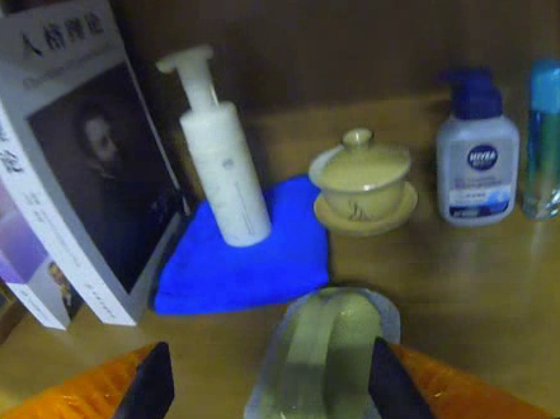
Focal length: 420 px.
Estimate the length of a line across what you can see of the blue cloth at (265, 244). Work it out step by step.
Physical size ~ 12.6 cm
Edge pixels: (164, 268), (325, 231)
Size in the image = sqrt((325 - 164)**2 + (268 - 231)**2) = 165 px
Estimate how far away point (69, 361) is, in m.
0.261
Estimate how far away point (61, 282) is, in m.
0.299
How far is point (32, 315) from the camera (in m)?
0.314
